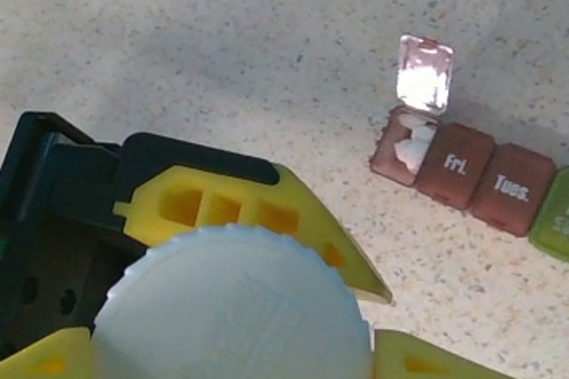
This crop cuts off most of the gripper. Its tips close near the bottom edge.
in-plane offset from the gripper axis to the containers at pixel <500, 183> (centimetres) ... 13 to the right and 8 down
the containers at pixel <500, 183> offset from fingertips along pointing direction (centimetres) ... 19
